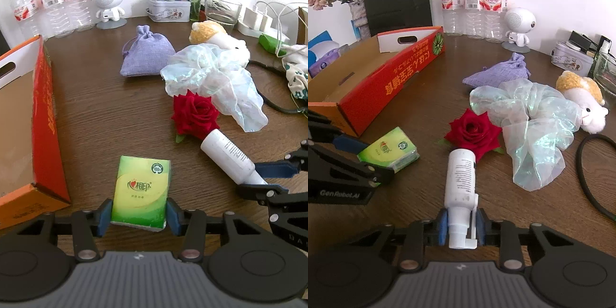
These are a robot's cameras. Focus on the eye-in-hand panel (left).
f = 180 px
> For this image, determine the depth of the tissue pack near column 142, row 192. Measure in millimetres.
~147 mm.
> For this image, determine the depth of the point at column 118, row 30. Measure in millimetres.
~350 mm.
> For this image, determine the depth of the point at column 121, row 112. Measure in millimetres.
~221 mm.
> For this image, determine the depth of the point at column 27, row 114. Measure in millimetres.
~221 mm.
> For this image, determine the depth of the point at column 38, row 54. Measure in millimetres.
~197 mm.
